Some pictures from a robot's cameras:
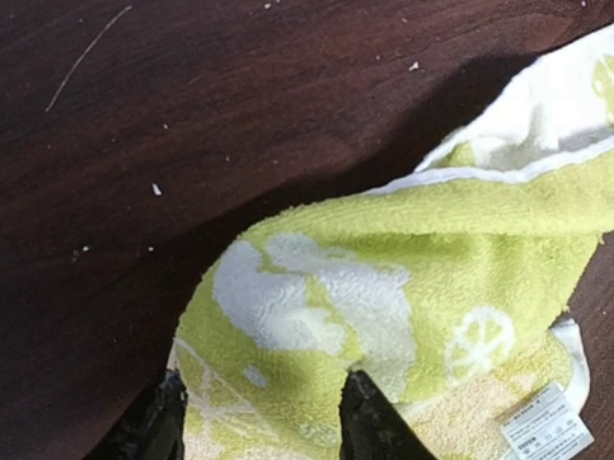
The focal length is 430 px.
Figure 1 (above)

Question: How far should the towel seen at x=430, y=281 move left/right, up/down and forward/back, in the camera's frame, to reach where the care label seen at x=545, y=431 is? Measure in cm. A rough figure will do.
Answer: Right: 7 centimetres / down: 7 centimetres / forward: 0 centimetres.

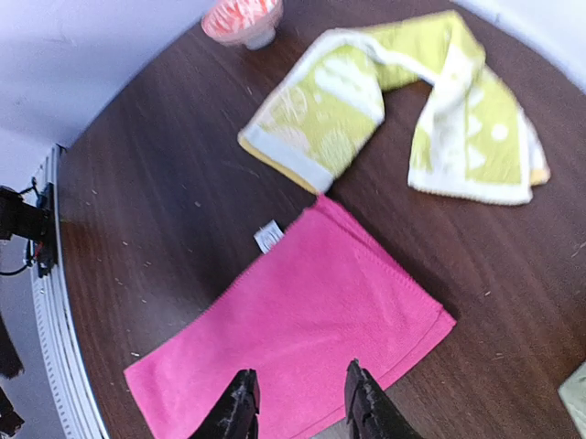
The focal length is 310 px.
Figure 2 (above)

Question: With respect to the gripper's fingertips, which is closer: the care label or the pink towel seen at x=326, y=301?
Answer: The pink towel.

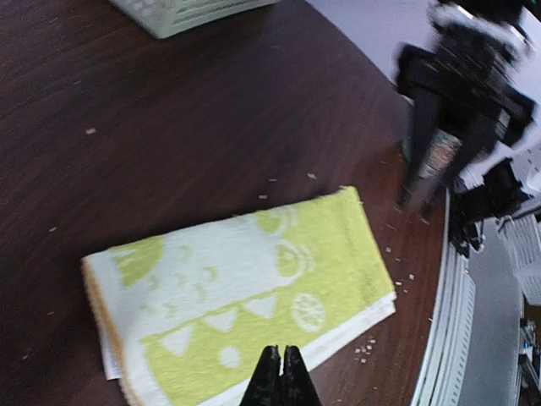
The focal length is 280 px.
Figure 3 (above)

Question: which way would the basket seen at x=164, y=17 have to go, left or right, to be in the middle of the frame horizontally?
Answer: Right.

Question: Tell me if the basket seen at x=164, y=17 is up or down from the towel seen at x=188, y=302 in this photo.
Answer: Up.

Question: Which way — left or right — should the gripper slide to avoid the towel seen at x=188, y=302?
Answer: Right.

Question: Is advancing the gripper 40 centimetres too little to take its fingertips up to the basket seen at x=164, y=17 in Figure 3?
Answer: No.

